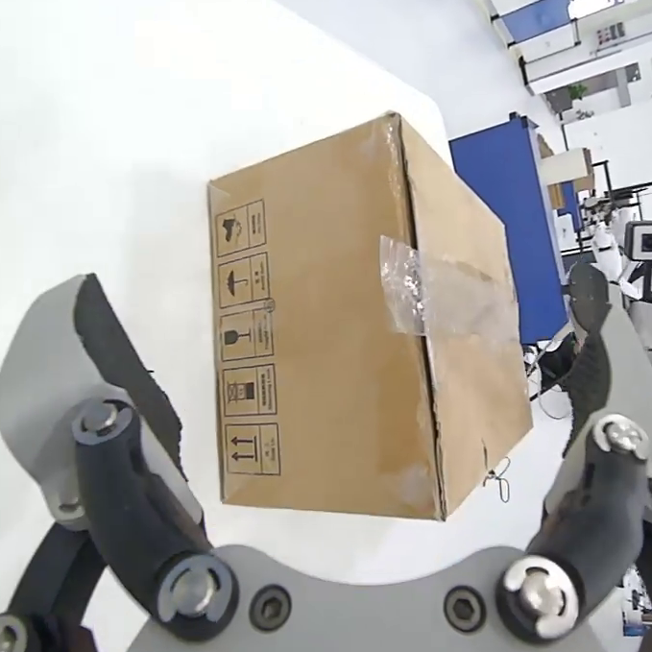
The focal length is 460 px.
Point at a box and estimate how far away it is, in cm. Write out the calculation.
Pixel: (370, 350)
Edges: (361, 126), (378, 515)
Size in pixels = sqrt((378 - 361)^2 + (515 - 126)^2) = 389 px
Real size: about 23.8 cm
Distance from the camera = focal length * real size / size in pixels = 460 * 23.8 / 389 = 28.1 cm
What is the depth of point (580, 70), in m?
5.639
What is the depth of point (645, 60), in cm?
600.4
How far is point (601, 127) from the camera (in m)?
6.554
